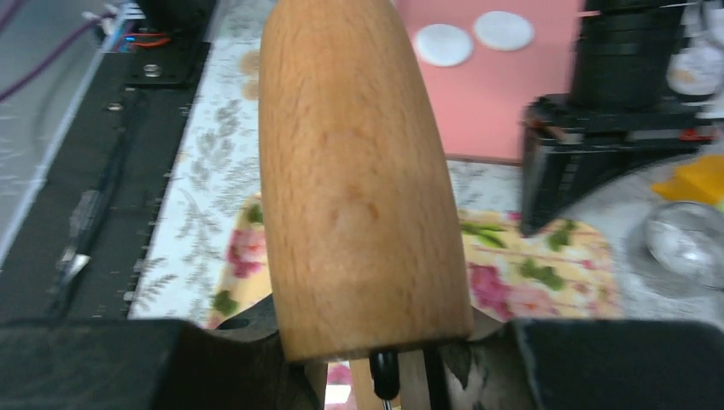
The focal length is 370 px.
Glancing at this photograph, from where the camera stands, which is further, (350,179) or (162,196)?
(162,196)

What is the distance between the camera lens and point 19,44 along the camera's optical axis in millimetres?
426

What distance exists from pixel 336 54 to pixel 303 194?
1.11 inches

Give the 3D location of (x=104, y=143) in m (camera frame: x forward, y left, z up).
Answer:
(0.358, 0.256, 0.065)

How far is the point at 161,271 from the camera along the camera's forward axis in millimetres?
303

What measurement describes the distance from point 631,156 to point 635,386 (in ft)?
0.89

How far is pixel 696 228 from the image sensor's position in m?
0.29

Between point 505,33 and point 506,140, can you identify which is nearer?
point 506,140

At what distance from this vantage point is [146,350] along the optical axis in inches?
1.26

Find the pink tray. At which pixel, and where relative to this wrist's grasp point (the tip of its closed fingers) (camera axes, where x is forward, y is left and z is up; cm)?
(505, 95), offset (22.0, -14.1, 13.3)

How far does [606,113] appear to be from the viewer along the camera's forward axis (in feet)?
0.73

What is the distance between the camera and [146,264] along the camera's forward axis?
30.6 cm

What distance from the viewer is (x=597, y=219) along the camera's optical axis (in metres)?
0.31

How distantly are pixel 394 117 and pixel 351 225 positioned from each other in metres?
0.02

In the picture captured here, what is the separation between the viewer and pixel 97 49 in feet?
1.38

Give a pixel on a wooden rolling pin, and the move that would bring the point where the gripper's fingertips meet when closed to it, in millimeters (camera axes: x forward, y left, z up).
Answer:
(359, 189), offset (-90, 0, 22)

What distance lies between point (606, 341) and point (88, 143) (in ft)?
1.46

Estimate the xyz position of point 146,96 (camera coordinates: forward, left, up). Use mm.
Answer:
(386, 231, 119)

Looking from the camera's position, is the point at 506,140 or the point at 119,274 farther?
the point at 506,140
